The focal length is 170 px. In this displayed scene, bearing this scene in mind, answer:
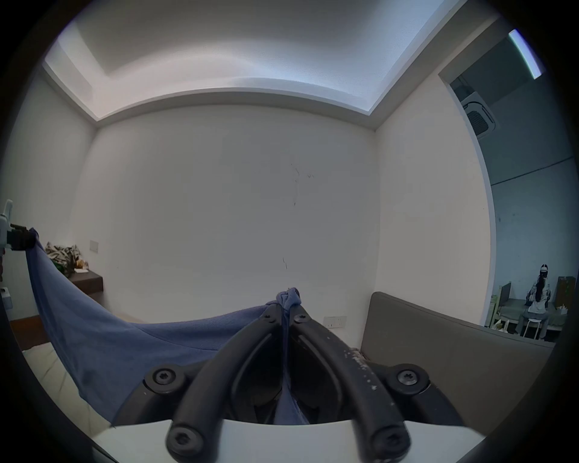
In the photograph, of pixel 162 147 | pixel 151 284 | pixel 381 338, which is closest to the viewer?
pixel 381 338

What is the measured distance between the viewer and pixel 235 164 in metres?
1.089

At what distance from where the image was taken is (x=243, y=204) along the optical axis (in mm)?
1075

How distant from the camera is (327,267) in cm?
110.8

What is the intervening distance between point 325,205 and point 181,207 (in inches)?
39.22

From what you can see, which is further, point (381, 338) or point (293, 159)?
point (293, 159)

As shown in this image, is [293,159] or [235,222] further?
[293,159]

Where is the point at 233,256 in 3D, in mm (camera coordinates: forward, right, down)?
(1040, -359, 156)

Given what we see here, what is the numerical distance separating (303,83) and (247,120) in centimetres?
61.8

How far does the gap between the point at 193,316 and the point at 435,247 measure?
1.519 m

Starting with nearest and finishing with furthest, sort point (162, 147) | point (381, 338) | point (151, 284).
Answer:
point (381, 338) < point (151, 284) < point (162, 147)

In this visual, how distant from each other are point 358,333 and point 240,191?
4.416ft

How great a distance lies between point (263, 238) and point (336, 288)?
23.43 inches

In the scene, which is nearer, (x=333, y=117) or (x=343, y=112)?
(x=343, y=112)

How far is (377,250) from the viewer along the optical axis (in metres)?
1.161

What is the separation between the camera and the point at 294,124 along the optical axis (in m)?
1.168

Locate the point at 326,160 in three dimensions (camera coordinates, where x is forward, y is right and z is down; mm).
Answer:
(1172, 266, -524)

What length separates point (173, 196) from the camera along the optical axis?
101.4 cm

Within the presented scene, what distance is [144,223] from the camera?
968 mm

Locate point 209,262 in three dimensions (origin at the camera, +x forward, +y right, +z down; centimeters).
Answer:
(101.7, -51.7, 19.4)

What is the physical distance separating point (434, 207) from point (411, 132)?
21.84 inches

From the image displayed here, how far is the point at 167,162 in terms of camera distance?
1021mm

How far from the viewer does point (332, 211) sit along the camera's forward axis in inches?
45.02
